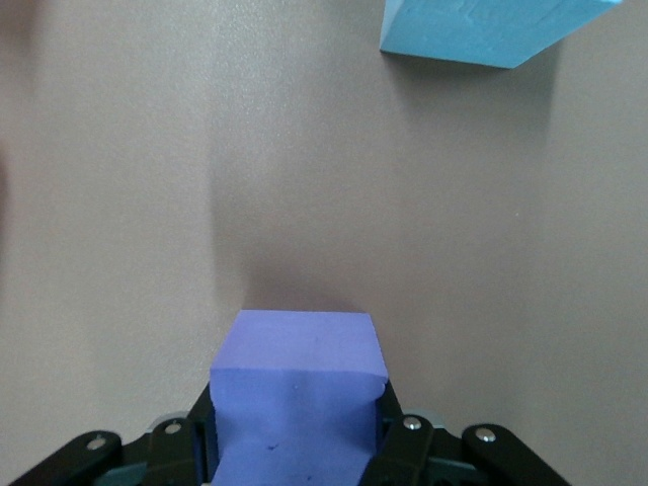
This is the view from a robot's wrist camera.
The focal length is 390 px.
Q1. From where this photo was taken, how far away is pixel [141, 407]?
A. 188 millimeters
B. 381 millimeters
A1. A

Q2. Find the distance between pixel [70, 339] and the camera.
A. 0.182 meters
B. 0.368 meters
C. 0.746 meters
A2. A

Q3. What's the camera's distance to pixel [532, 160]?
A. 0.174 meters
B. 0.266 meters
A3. A

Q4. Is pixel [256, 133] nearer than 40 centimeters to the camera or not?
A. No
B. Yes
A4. B

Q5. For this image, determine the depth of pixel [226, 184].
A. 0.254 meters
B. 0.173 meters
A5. B

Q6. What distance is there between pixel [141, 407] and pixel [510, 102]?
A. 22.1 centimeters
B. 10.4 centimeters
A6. A

